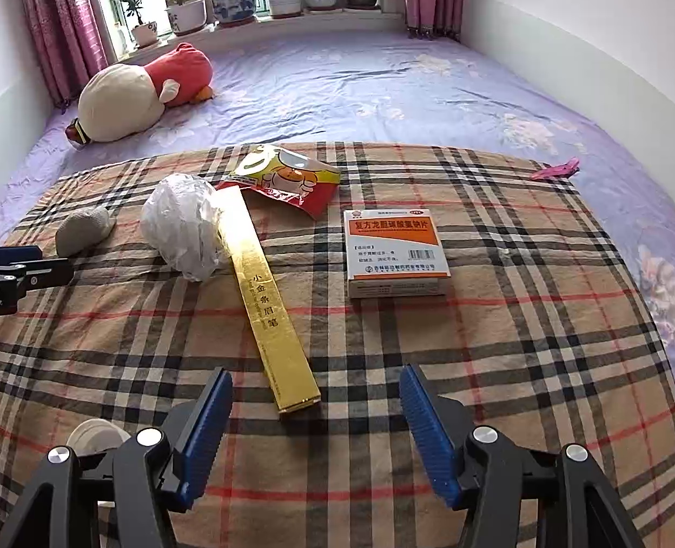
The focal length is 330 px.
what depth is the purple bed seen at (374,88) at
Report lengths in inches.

I'd estimate 37.9in.

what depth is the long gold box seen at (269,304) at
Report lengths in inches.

I'd estimate 5.7in.

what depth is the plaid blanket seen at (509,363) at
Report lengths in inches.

I'd estimate 5.4in.

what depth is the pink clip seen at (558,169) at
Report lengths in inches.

I'd estimate 10.3in.

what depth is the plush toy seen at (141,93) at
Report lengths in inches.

I'd estimate 30.6in.

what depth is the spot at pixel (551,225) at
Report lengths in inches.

I'd estimate 8.0in.

